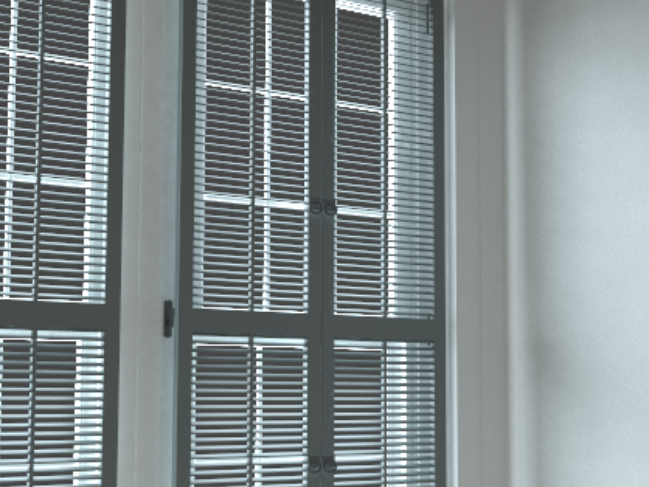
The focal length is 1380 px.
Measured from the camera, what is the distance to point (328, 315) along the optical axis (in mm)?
3614

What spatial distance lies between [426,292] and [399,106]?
54 centimetres

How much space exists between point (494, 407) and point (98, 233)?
4.32 ft

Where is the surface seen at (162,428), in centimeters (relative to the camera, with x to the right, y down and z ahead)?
(-40, 45, 336)

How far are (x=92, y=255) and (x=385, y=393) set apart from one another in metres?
0.93

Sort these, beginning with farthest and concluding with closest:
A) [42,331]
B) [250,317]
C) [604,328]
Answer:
1. [604,328]
2. [250,317]
3. [42,331]

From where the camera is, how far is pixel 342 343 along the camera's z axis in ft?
12.3

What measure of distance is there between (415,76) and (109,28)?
1.02 meters

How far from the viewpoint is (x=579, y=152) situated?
381 cm

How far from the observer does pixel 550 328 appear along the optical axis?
152 inches

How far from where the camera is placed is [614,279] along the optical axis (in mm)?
3680

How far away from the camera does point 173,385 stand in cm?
339

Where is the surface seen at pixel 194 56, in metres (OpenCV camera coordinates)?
(-0.32, -0.47, 3.44)

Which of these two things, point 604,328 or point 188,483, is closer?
point 188,483

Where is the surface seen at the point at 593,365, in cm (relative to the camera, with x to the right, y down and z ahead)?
(73, 33, 372)

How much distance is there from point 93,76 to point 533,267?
1.38m

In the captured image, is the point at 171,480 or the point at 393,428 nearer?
the point at 171,480

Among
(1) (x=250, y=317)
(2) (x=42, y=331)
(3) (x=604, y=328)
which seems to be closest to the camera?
(2) (x=42, y=331)

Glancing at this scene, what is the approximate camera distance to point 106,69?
3.31 m

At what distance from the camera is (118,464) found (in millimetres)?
3283

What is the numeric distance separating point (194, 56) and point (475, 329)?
1.16 metres

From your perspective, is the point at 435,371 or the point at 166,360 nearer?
the point at 166,360

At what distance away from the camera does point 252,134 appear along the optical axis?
3.52m
